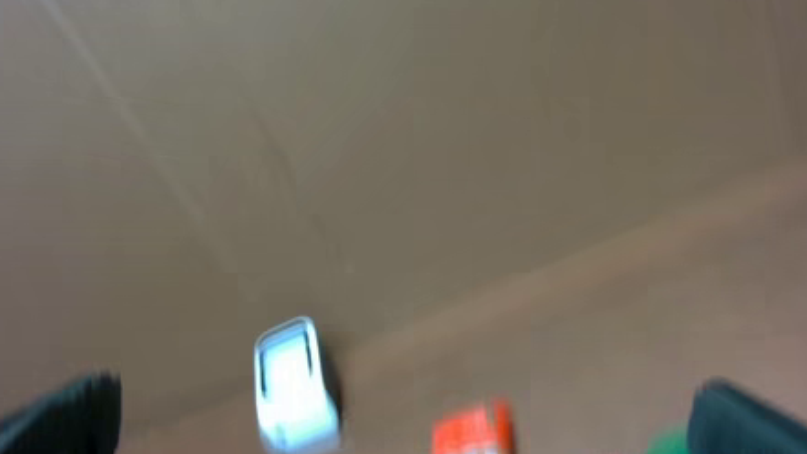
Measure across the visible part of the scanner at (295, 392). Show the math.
Actual size ~ 10.2 cm
Endpoints: (254, 396), (338, 388)
Size in pixels = sqrt((338 - 254)**2 + (396 - 388)**2) = 84 px
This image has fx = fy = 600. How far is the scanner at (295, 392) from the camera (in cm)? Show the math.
Distance from the camera = focal length * actual size / size in pixels = 600 * 10.2 / 84 = 72.9 cm
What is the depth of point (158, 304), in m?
0.82
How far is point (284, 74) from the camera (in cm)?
70.1
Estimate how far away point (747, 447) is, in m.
0.08
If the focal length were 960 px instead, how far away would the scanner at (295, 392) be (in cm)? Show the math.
Distance from the camera = focal length * actual size / size in pixels = 960 * 10.2 / 84 = 116.6 cm
